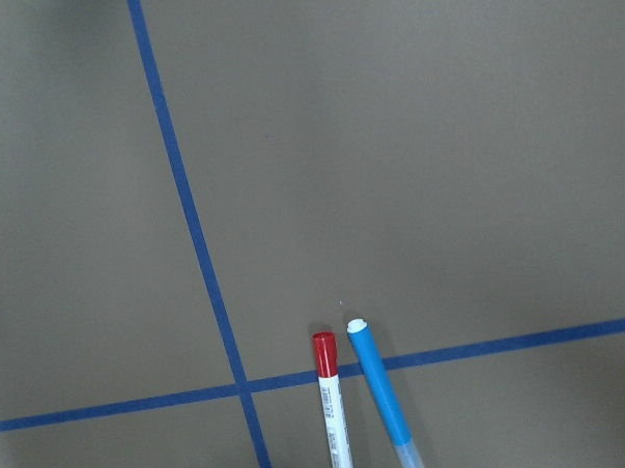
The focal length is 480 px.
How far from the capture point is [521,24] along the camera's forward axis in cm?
30.8

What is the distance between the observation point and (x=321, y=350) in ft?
1.157

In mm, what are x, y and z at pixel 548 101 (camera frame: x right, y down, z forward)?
(154, -86, 312)

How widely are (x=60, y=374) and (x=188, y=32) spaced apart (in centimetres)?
30.3

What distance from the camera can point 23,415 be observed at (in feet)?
1.392

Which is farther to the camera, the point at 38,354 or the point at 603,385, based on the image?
the point at 38,354

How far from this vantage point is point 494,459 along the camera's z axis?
13.94 inches

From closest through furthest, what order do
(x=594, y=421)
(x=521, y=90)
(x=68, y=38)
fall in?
(x=521, y=90)
(x=594, y=421)
(x=68, y=38)

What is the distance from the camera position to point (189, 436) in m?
0.397

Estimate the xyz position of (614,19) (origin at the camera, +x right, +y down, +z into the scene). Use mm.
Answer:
(189, -135, 298)

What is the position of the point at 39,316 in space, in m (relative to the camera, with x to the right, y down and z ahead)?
(-0.233, 0.070, 0.406)

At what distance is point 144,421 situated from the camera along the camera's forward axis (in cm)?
40.2

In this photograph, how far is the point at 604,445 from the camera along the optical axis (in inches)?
13.32

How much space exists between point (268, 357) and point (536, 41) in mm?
291

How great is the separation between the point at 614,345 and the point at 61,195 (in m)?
0.426

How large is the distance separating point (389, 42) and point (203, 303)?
0.237 meters

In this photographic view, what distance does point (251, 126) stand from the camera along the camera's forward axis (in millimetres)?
349

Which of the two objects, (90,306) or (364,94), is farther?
(90,306)

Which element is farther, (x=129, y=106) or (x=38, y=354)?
(x=38, y=354)

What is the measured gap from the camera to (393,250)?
344 millimetres

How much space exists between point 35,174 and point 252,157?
18.4 cm

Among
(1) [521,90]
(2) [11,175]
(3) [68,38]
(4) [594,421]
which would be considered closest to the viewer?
(1) [521,90]

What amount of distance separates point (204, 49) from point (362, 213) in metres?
0.166
